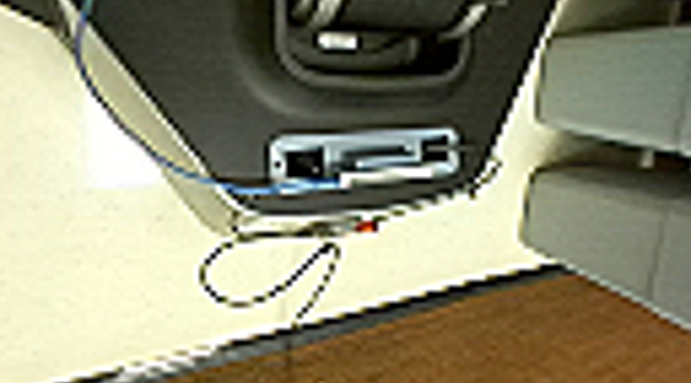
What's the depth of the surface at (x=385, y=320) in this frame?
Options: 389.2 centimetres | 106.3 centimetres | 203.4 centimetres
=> 106.3 centimetres
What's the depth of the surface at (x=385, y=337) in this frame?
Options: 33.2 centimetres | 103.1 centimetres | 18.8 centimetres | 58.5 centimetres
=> 103.1 centimetres
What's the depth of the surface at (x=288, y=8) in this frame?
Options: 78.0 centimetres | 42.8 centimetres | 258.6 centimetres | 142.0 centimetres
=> 42.8 centimetres
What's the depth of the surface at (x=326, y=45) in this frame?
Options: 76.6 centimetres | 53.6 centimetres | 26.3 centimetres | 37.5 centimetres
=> 53.6 centimetres
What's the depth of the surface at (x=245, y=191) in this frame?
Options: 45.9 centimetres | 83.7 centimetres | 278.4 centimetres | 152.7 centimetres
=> 45.9 centimetres
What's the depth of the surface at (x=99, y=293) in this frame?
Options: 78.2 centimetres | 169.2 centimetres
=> 78.2 centimetres
